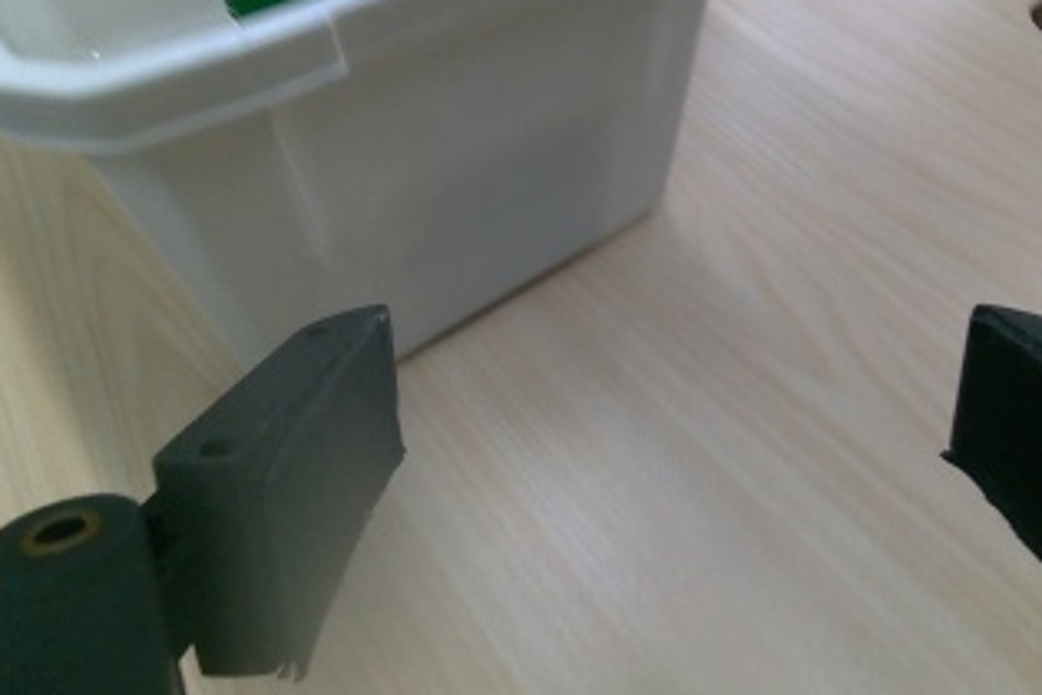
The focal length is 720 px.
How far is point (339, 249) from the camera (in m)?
0.17
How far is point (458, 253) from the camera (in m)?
0.20
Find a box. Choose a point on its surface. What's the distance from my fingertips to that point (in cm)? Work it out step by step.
Where the fingertips would meet: at (671, 339), depth: about 11.2 cm
Box: at (368, 140), depth: about 15.4 cm
Ahead = object depth - fingertip depth = 15.4 - 11.2 = 4.2 cm
Right of the fingertips: about -6.1 cm
Down from the fingertips: about -4.0 cm
Total distance = sqrt(ahead^2 + right^2 + down^2) = sqrt(4.2^2 + (-6.1)^2 + (-4.0)^2) = 8.4 cm
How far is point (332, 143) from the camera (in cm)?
14.8
